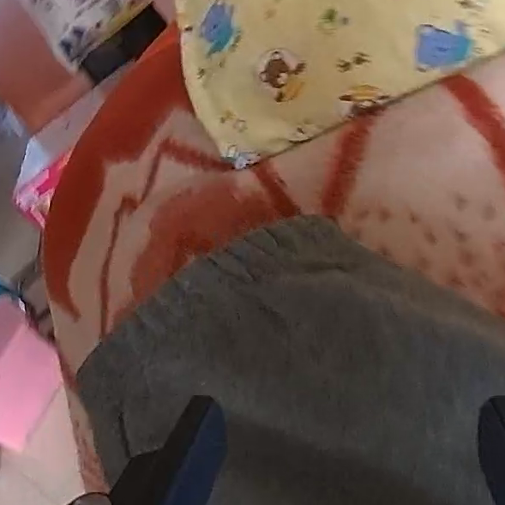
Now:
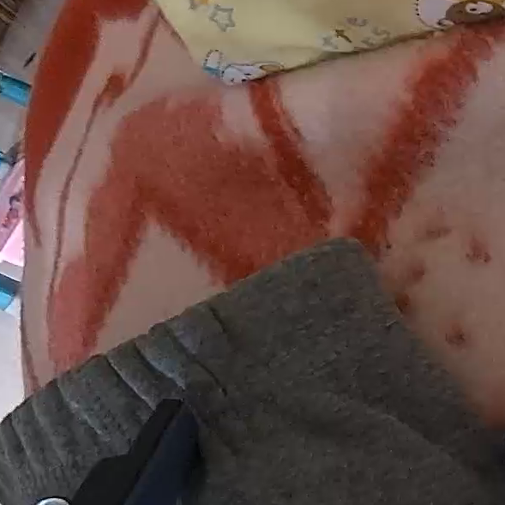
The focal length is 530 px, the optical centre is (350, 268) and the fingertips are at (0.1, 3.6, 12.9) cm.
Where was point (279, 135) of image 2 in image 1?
[272, 186]
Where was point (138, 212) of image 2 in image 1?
[180, 255]
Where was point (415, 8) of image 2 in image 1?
[337, 108]
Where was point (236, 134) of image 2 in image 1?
[246, 191]
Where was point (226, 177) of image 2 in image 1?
[242, 217]
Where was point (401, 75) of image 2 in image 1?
[333, 143]
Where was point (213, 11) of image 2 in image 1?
[235, 122]
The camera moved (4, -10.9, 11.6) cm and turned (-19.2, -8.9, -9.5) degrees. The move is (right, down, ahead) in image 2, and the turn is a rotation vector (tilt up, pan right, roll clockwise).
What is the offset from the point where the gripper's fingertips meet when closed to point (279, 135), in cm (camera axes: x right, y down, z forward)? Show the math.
Same point in image 1: (272, 186)
Lens distortion: small
With the camera's turn undone = (272, 186) rotated by (19.2, 8.9, 9.5) degrees = (383, -18)
Parallax in y = -18 - 135 = -153 px
Pixels from centre = -18 - 268 = -286 px
Depth = (focal length * move down - pixels from centre * move ahead) / parallax = (530 * (-10.9) - (-286) * 11.6) / (-153) = (-5777 - (-3317.6)) / (-153) = -2459.4 / (-153) = 16.1 cm
Right of the camera ≈ -2.2 cm
Down from the camera ≈ -4.2 cm
From the fingertips = (right, down, depth) - fingertips = (-2.2, -4.2, 16.1) - (0.1, 3.6, 12.9) = (-2.3, -7.8, 3.2) cm
Between the fingers? no
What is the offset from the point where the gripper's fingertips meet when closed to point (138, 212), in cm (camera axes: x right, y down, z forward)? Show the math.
Same point in image 1: (180, 255)
Lens distortion: significant, but it mostly cancels in the depth
With the camera's turn undone = (180, 255) rotated by (19.2, 8.9, 9.5) degrees = (278, 50)
Parallax in y = 50 - 212 = -162 px
Pixels from centre = 50 - 268 = -218 px
Depth = (focal length * move down - pixels from centre * move ahead) / parallax = (530 * (-10.9) - (-218) * 11.6) / (-162) = (-5777 - (-2528.8)) / (-162) = -3248.2 / (-162) = 20.1 cm
Right of the camera ≈ -8.6 cm
Down from the camera ≈ -2.3 cm
From the fingertips = (right, down, depth) - fingertips = (-8.6, -2.3, 20.1) - (0.1, 3.6, 12.9) = (-8.7, -5.9, 7.2) cm
Between the fingers? no
